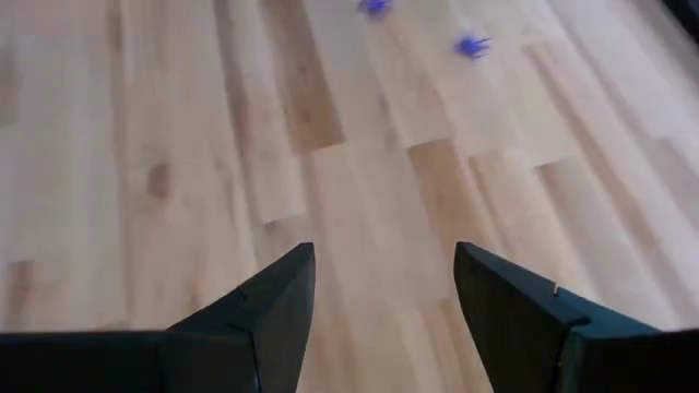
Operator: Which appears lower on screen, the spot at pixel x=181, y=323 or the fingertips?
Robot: The spot at pixel x=181, y=323
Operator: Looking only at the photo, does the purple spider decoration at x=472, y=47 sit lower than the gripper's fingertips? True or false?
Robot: False
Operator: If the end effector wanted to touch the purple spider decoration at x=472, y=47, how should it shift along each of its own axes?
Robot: 3.7 in to the right / 2.7 in up / 9.8 in forward
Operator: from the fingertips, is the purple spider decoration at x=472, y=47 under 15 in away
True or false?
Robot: True
